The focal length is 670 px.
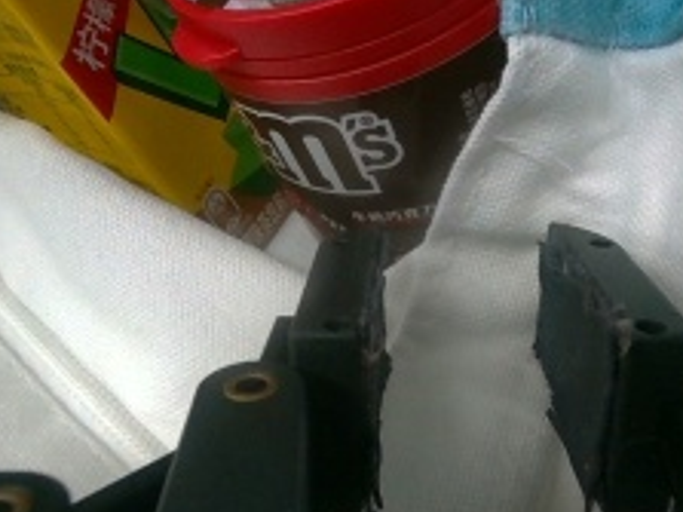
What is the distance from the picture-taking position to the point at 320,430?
72 millimetres

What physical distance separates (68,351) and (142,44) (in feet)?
0.20

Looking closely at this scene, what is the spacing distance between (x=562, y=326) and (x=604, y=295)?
1.2cm

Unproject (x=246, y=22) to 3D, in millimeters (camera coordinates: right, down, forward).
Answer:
(-13, -33, 95)

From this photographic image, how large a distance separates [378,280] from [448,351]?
0.075ft

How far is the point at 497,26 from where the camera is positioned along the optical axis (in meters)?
0.10

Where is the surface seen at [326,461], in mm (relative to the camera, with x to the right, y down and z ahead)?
(-2, 22, 73)

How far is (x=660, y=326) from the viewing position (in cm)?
6.8

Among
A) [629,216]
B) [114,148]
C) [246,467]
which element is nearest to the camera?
[246,467]

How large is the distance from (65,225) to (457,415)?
83 mm

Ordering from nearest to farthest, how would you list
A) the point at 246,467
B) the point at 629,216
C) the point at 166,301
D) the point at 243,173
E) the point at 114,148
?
the point at 246,467
the point at 629,216
the point at 166,301
the point at 114,148
the point at 243,173

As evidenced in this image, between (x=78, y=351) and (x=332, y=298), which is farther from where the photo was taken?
(x=78, y=351)

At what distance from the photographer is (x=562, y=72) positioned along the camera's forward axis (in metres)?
0.10

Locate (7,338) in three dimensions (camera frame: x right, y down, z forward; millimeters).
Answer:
(-68, 17, 142)

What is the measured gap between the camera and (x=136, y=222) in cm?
12.7

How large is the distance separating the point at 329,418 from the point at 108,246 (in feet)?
0.24

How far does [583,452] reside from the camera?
7.8 centimetres

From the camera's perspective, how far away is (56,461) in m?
0.12

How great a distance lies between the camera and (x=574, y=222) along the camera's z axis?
0.316ft

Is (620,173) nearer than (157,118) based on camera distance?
Yes

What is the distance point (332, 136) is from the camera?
108 millimetres

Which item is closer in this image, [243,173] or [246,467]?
[246,467]
